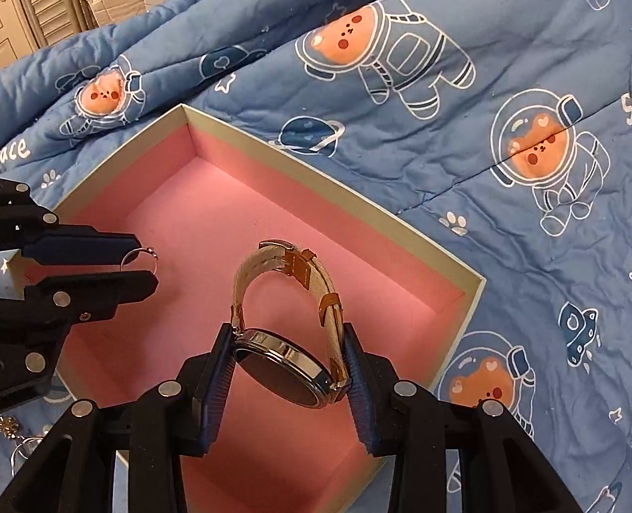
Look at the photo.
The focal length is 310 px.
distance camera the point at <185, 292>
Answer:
The camera is separated from the point at <185, 292> by 0.156 m.
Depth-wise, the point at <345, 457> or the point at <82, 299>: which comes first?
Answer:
Of the point at <345, 457> and the point at <82, 299>, the shallower in depth is the point at <82, 299>.
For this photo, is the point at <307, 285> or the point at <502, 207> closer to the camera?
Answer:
Of the point at <307, 285> and the point at <502, 207>, the shallower in depth is the point at <307, 285>.
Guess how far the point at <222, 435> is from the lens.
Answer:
The camera is separated from the point at <222, 435> by 0.125 m.
